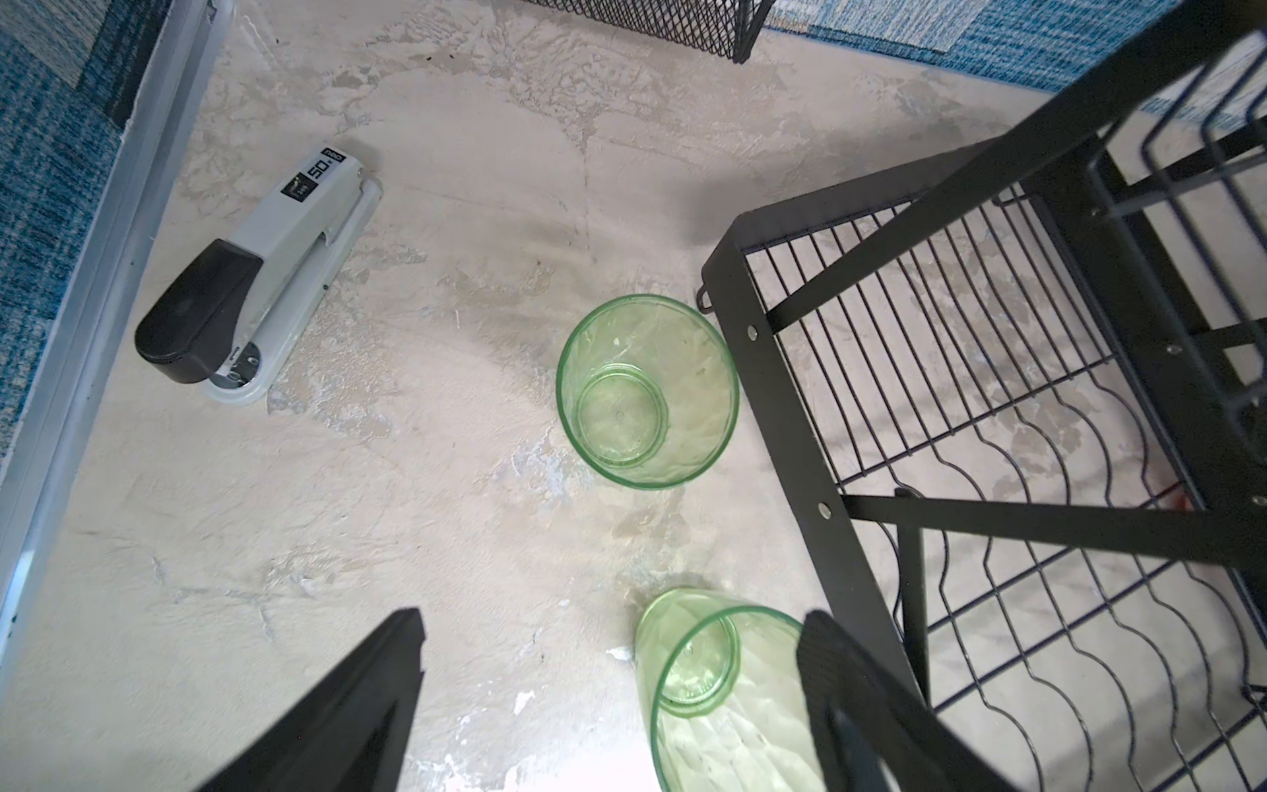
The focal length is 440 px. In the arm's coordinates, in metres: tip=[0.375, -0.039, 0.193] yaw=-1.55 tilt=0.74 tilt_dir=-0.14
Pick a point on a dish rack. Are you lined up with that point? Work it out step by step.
Dish rack: pixel (992, 323)
Spot straight below the gripper: (571, 557)
Error right in the picture ≈ 0.298 m
Error up in the picture ≈ 0.146 m
Picture right, in the arm's axes = (cos(yaw), sin(yaw)) = (cos(-1.55), sin(-1.55)) = (0.021, -1.000)
Picture up, in the arm's axes = (-sin(yaw), cos(yaw)) = (1.000, 0.021)
Move = error right × picture right + error up × picture up = 0.298 × (0.021, -1.000) + 0.146 × (1.000, 0.021) = (0.152, -0.295) m
Goal = tip + move = (0.375, -0.039) + (0.152, -0.295) = (0.527, -0.334) m
Length of the move = √(0.152² + (-0.295)²) = 0.332 m
Lined up (within 0.02 m)? 0.332 ≥ 0.02, so no
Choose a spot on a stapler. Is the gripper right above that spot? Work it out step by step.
Stapler: pixel (222, 328)
Spot straight below the gripper: (571, 557)
Error right in the picture ≈ -0.176 m
Error up in the picture ≈ 0.106 m
Picture right, in the arm's axes = (cos(yaw), sin(yaw)) = (cos(-1.55), sin(-1.55)) = (0.021, -1.000)
Picture up, in the arm's axes = (-sin(yaw), cos(yaw)) = (1.000, 0.021)
Move = error right × picture right + error up × picture up = -0.176 × (0.021, -1.000) + 0.106 × (1.000, 0.021) = (0.102, 0.178) m
Goal = tip + move = (0.375, -0.039) + (0.102, 0.178) = (0.477, 0.139) m
Length of the move = √(0.102² + 0.178²) = 0.205 m
Lined up (within 0.02 m)? 0.205 ≥ 0.02, so no
